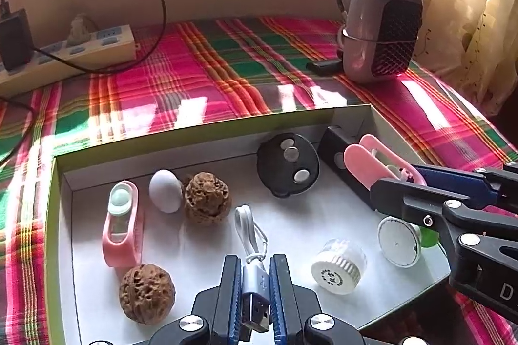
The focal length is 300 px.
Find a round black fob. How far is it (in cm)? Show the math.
Pixel: (287, 165)
Edges: (260, 178), (315, 150)
Size in pixels = sqrt((315 - 260)^2 + (178 - 150)^2) = 62 px
True size ≈ 4.1 cm
Distance = focal length * true size / size in pixels = 300 * 4.1 / 62 = 19.8 cm
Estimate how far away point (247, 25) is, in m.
0.427
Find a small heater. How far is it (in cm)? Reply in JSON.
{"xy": [382, 28], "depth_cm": 26.6}
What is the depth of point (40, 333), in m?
0.121
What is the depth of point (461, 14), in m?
0.504
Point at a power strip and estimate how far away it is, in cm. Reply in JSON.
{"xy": [94, 54], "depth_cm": 28.7}
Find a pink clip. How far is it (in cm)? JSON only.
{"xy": [121, 223], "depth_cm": 15.4}
